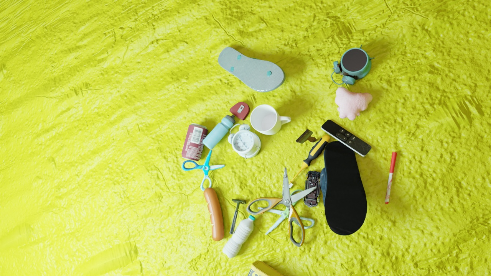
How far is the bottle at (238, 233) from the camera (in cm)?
103.9
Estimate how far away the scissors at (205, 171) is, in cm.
110.2
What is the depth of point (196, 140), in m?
1.10
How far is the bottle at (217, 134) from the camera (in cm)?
110.9
